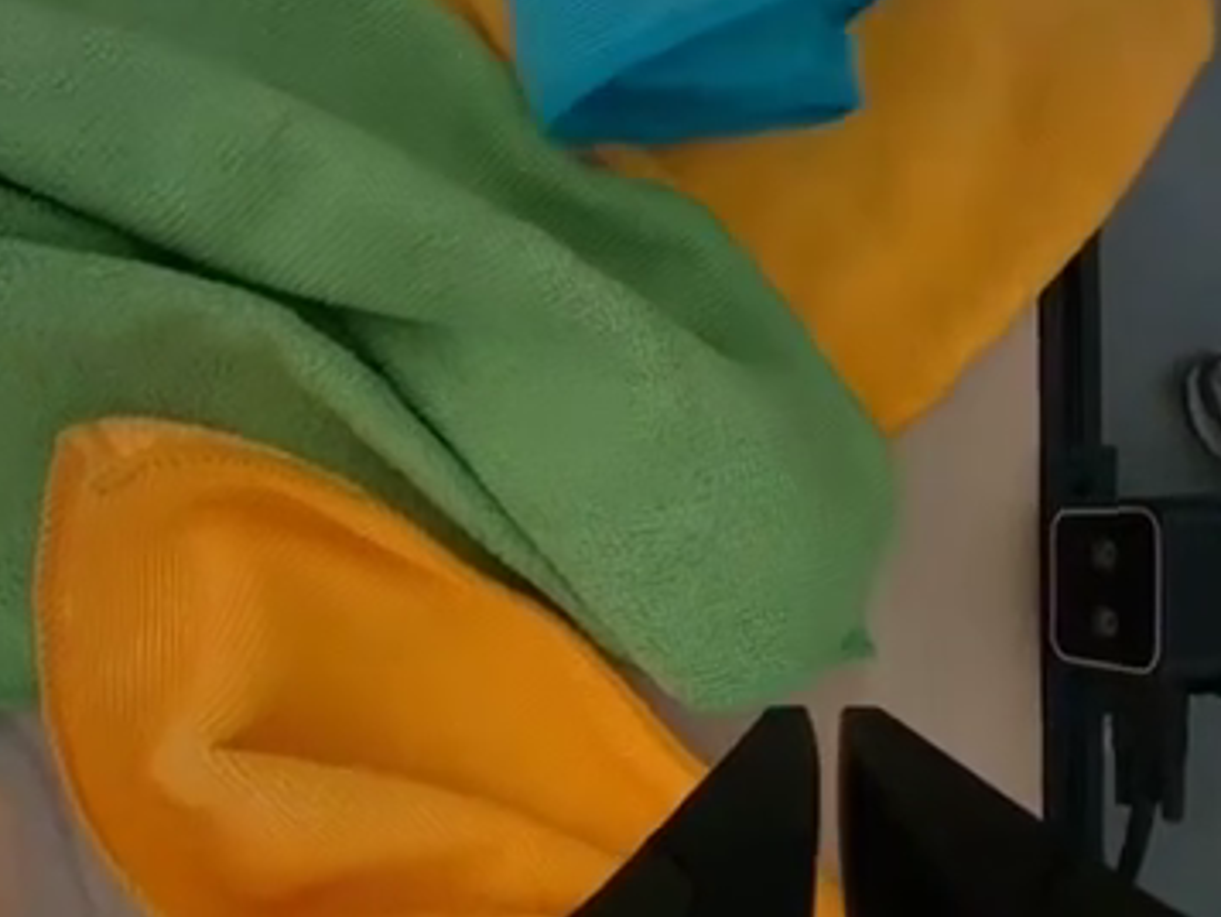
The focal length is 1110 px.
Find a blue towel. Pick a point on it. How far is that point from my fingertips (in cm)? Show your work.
Where the fingertips would meet: pixel (846, 772), depth: about 11.0 cm
Blue towel: pixel (678, 42), depth: about 24.2 cm
Forward = object depth - fingertip depth = 24.2 - 11.0 = 13.2 cm
Right of the fingertips: about -2.4 cm
Down from the fingertips: about -13.7 cm
Straight-line distance = sqrt(forward^2 + right^2 + down^2) = sqrt(13.2^2 + (-2.4)^2 + (-13.7)^2) = 19.2 cm
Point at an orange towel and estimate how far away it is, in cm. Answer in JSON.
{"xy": [374, 771], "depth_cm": 25.9}
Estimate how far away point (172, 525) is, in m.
0.238
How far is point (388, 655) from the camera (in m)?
0.261
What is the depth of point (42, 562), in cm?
23.3
